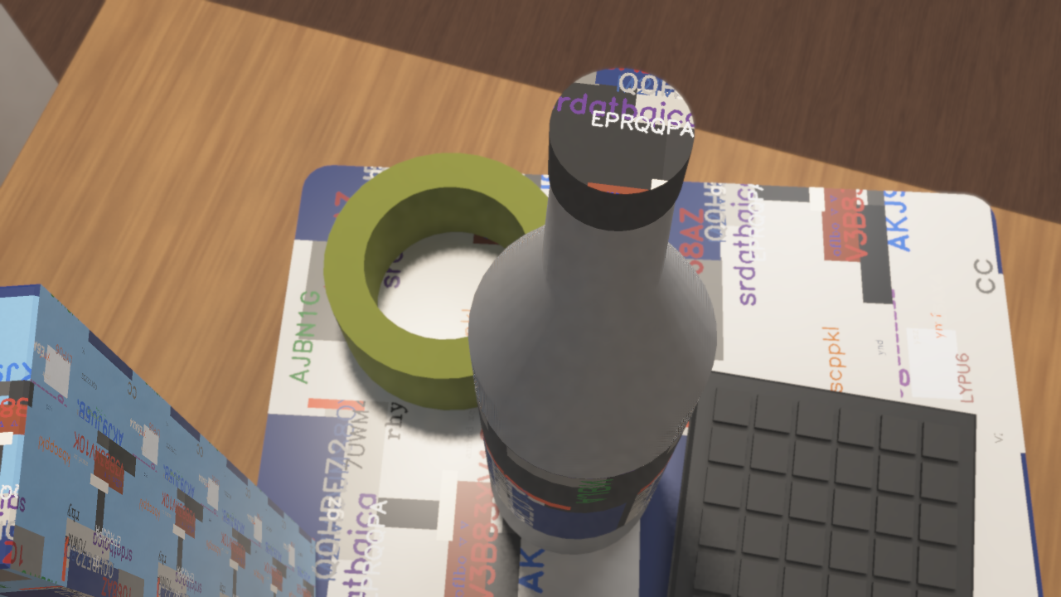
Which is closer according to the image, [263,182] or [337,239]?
[337,239]

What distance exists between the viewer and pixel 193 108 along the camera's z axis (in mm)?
576

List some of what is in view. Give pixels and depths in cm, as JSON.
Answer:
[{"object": "bottle", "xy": [593, 322], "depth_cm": 27.6}]

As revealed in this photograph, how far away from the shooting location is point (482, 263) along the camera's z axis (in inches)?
21.25

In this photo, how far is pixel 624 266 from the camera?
249mm

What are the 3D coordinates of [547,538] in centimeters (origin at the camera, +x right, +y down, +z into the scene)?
(0.7, 10.2, 45.6)

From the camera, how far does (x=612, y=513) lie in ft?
1.340

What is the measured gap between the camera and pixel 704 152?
56.5 centimetres

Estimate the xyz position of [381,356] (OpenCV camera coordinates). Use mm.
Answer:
(-65, 26, 470)

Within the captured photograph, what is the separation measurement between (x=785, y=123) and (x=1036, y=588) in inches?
49.75

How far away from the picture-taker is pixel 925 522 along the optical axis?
1.551 feet

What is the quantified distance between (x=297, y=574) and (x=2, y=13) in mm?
475

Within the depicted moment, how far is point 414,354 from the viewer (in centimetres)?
47.0

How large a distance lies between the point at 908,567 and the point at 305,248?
32.1 centimetres

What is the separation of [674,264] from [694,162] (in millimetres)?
283

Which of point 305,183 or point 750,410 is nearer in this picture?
point 750,410

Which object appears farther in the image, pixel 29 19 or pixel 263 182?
pixel 29 19

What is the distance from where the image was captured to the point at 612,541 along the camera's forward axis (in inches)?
18.83
